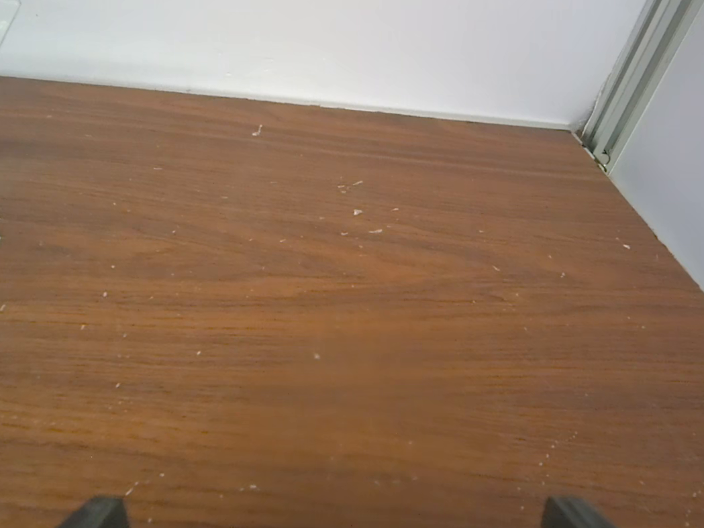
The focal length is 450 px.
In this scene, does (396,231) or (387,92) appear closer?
(396,231)

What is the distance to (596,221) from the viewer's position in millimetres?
375

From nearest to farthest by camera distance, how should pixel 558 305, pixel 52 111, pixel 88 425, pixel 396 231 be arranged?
1. pixel 88 425
2. pixel 558 305
3. pixel 396 231
4. pixel 52 111

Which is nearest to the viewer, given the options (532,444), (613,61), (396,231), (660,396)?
(532,444)

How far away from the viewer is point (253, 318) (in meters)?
0.241

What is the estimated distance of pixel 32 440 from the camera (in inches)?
6.83

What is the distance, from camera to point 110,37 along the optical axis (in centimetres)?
40.1

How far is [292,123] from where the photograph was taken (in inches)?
16.53

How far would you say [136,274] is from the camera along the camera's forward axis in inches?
9.80

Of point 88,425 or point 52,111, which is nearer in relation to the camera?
point 88,425

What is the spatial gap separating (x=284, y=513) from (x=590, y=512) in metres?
0.116

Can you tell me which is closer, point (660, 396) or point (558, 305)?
point (660, 396)

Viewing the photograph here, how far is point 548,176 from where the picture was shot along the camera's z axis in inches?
16.64

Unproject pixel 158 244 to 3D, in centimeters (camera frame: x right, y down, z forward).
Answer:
(-12.0, -1.1, 27.1)

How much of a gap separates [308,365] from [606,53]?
402 mm

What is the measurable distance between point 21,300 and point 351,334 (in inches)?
6.87

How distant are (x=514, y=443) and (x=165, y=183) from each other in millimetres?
268

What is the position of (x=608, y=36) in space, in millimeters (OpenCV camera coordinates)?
(229, -192, 429)

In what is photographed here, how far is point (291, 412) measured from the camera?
204mm

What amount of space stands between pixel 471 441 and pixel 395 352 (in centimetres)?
5.4

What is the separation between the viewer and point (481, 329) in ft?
0.869

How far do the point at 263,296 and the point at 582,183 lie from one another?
314 mm

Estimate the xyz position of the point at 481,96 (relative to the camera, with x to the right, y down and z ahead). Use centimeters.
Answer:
(12.6, -15.5, 46.1)
